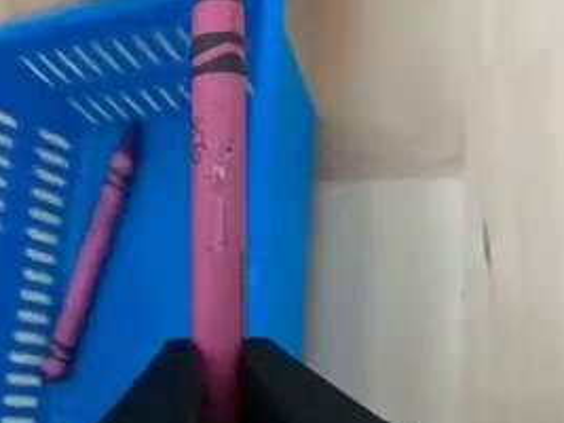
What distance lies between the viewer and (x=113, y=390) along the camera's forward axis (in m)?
0.21

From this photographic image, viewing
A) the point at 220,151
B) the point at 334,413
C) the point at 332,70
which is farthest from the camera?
the point at 332,70

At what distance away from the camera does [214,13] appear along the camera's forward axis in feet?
0.34

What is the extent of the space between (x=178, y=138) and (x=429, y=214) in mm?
84

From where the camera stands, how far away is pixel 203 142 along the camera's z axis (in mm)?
106

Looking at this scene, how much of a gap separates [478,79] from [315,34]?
50 mm

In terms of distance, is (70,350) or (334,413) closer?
(334,413)

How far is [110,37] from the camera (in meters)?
0.19

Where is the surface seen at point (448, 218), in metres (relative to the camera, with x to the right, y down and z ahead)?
(0.042, 0.002, 0.186)

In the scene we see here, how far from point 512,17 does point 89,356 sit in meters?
0.15

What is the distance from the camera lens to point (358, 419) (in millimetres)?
79

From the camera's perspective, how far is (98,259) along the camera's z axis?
8.47 inches

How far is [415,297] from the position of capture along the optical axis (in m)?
0.18

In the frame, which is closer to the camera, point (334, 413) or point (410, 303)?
point (334, 413)

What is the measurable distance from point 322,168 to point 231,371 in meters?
0.11

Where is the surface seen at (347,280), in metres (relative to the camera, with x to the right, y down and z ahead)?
(0.017, 0.019, 0.192)

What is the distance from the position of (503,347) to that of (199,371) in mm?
103

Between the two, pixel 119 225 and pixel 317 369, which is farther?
pixel 119 225

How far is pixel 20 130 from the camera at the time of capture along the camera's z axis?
211mm

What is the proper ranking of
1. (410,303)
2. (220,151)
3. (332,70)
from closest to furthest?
(220,151), (410,303), (332,70)

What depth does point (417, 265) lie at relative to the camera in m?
0.19

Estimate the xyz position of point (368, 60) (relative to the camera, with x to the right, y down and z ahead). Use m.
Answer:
(0.024, -0.043, 0.205)

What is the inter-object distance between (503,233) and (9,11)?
0.21m
